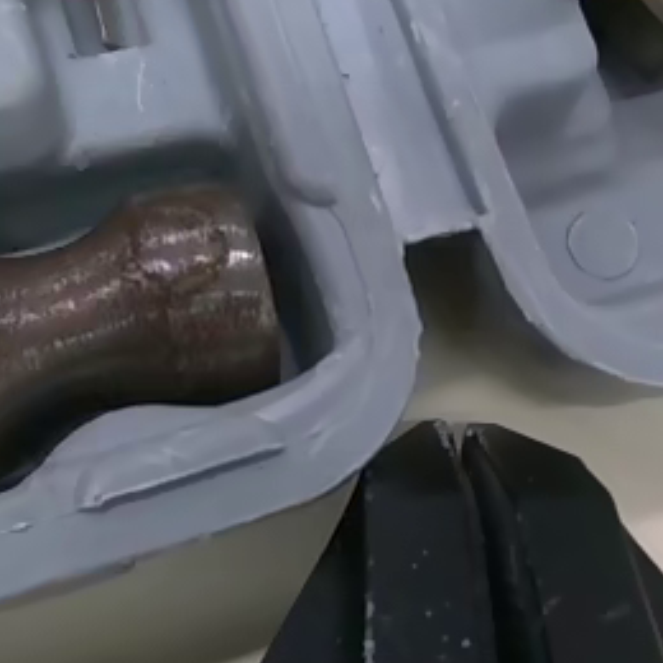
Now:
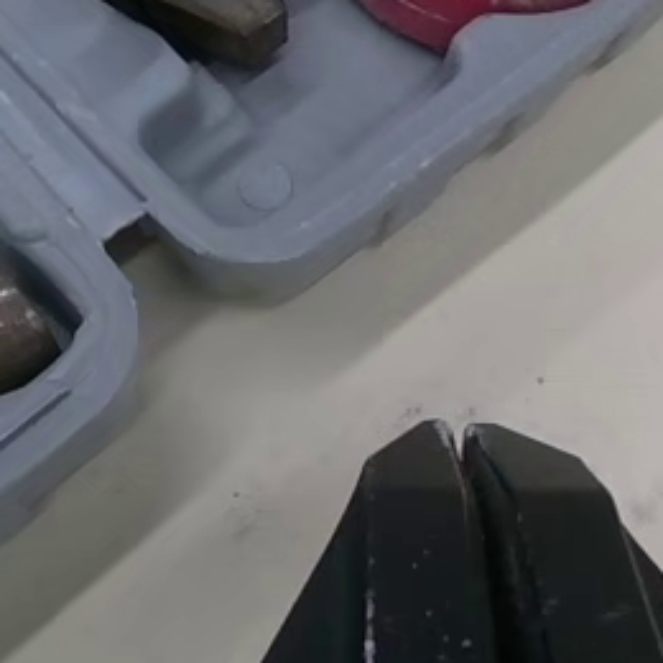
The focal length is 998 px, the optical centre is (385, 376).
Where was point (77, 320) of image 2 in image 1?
[326, 342]
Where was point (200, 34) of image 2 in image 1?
[612, 11]
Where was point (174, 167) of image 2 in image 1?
[521, 175]
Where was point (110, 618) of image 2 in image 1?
out of view
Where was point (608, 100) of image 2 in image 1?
out of view
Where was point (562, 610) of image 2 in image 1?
on the gripper
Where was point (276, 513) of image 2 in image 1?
out of view
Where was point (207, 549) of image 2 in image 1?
out of view
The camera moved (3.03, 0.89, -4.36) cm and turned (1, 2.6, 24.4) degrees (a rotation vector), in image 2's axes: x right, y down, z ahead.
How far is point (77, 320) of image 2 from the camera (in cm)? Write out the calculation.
Same point in image 1: (326, 342)
Lens distortion: small
Without the rotation = (326, 342) rotated by (-1, -2.6, -24.4) degrees = (277, 396)
Shift in x = 277 − 77 = 200 px
Pixels from centre = 277 − 385 = -108 px
Depth = (focal length × move right − pixels from centre × move ahead) / shift = (998 × 3.03 − (-108) × (-4.36)) / 200 = (3023.94 − 470.88) / 200 = 2553.06 / 200 = 12.8 cm
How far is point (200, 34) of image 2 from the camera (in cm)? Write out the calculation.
Same point in image 1: (612, 11)
Lens distortion: small
Without the rotation = (612, 11) rotated by (-1, -2.6, -24.4) degrees = (400, -19)
Shift in x = 400 − 200 = 200 px
Pixels from centre = 400 − 385 = 15 px
Depth = (focal length × move right − pixels from centre × move ahead) / shift = (998 × 3.03 − 15 × (-4.36)) / 200 = (3023.94 − (-65.4)) / 200 = 3089.34 / 200 = 15.4 cm
